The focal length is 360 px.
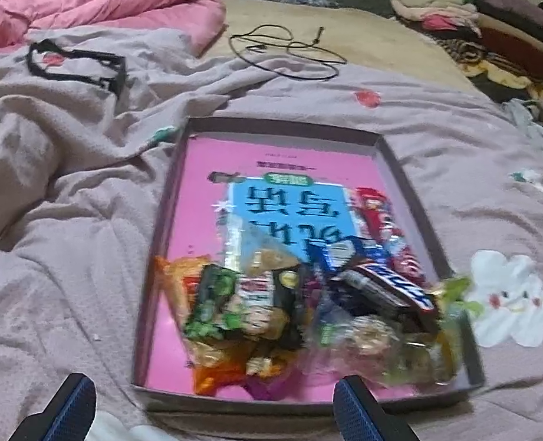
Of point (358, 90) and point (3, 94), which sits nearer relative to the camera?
point (3, 94)

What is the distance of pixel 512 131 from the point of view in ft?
2.06

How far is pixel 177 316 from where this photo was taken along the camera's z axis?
0.22 m

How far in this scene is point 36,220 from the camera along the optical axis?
0.973 feet

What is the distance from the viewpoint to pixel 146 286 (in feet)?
0.73

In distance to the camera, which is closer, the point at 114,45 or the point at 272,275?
the point at 272,275

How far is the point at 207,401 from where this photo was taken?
0.574 ft

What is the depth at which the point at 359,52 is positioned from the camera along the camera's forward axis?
89.5 cm

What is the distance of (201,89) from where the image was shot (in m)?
0.46

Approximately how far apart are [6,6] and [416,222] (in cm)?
84.9

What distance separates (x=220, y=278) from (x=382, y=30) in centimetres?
143.9

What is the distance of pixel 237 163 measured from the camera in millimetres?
371

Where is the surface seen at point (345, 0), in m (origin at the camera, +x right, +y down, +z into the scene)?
(0.455, -1.260, 1.770)

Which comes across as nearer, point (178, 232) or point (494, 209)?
point (178, 232)

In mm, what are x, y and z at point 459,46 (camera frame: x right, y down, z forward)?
(895, -839, 1404)

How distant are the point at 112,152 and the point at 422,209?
1.000ft

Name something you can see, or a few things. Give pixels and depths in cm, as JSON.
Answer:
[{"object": "shallow box", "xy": [404, 188], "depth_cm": 35.1}, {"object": "mauve quilt", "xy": [2, 233], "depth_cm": 27.9}]

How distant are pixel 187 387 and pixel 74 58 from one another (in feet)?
1.52
